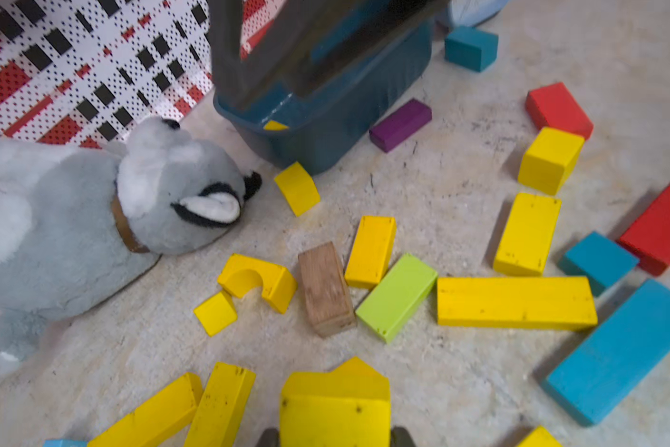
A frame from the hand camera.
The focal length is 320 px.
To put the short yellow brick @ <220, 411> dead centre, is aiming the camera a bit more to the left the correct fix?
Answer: Yes.
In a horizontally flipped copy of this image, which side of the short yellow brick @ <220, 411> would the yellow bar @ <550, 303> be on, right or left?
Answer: Left.
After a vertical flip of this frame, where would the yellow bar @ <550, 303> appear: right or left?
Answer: Right.
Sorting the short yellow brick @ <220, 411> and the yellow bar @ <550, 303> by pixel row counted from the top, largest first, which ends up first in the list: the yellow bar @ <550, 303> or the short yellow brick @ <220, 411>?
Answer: The short yellow brick.
